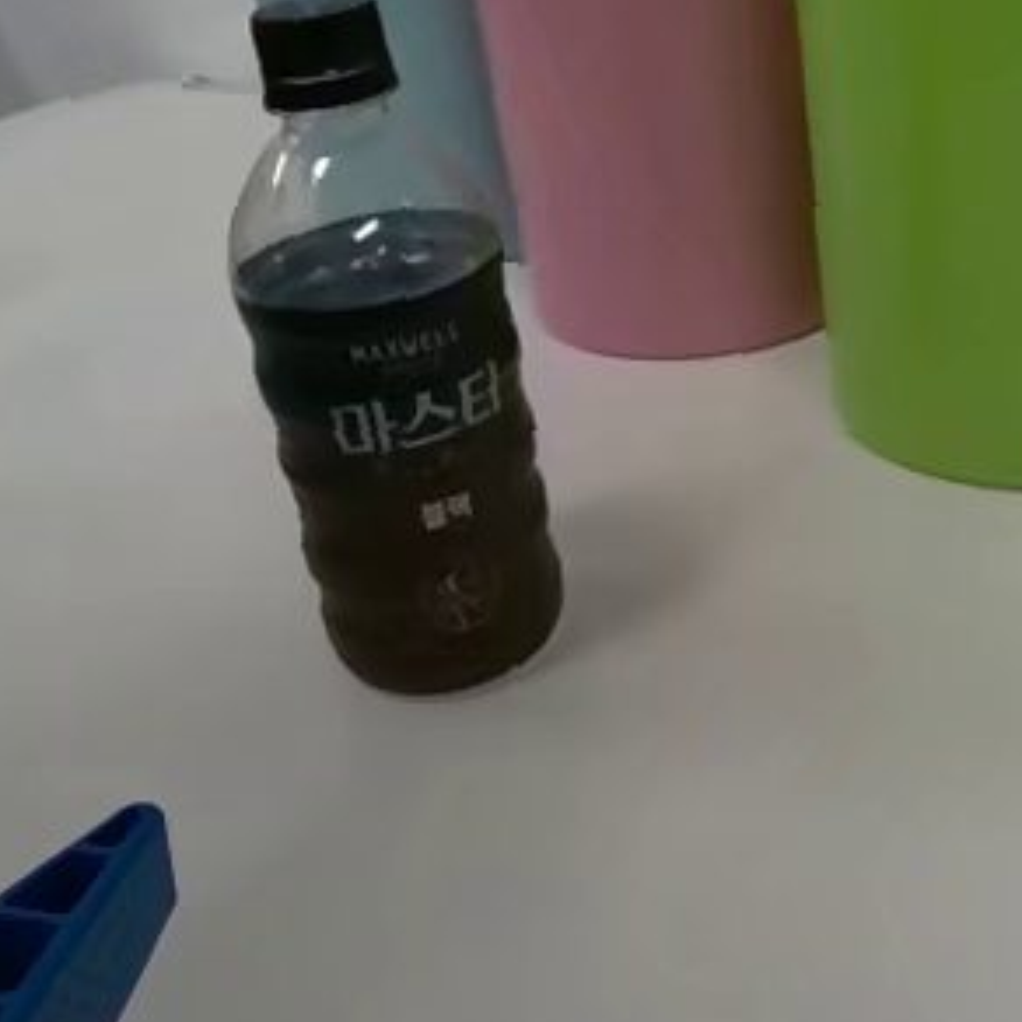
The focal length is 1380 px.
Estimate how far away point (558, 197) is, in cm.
53.5
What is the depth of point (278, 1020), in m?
0.290
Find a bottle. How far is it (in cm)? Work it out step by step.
Pixel: (390, 379)
Edges: (300, 0), (471, 683)
Span in the image = √((471 - 300)² + (683 - 0)²) = 704 px
True span ≈ 17.9 cm
Depth = focal length × true span / span in the image = 1380 × 17.9 / 704 = 35.1 cm
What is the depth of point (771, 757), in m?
0.345
